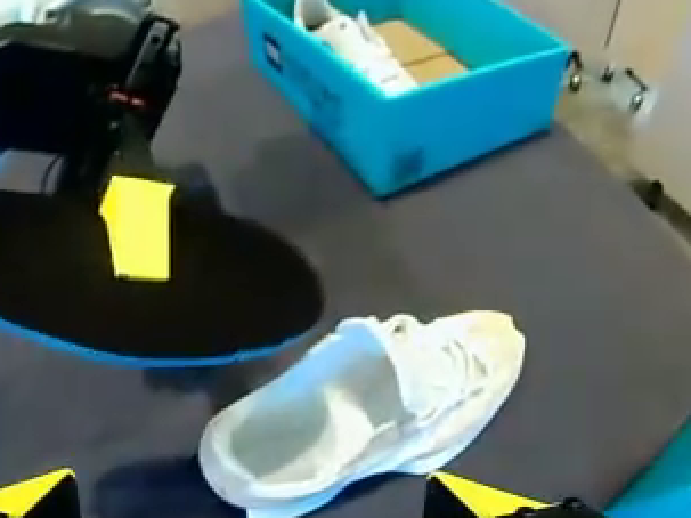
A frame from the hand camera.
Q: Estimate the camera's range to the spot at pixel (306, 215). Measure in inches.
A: 21.3
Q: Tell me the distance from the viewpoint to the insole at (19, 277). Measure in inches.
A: 5.2
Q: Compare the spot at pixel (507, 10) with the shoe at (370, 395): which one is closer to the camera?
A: shoe at (370, 395)
